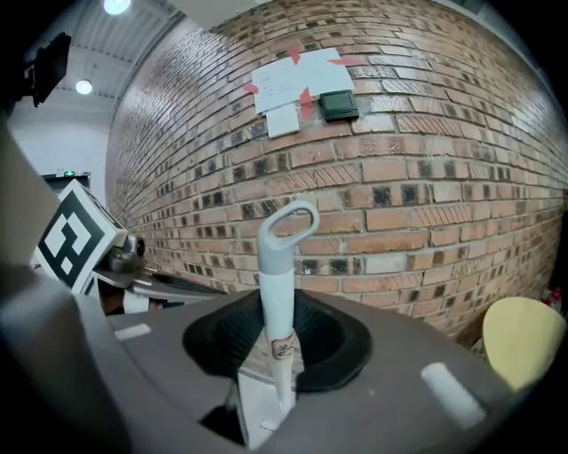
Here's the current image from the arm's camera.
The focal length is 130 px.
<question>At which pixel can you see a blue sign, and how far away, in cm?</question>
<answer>I don't see any blue sign in this image.</answer>
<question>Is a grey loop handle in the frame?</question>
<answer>Yes</answer>
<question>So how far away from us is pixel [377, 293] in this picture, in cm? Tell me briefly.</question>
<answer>Its depth is about 31.8 centimeters.</answer>
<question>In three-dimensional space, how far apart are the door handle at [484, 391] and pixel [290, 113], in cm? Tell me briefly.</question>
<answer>I'd need a view that shows the door handle, and this one doesn't.</answer>
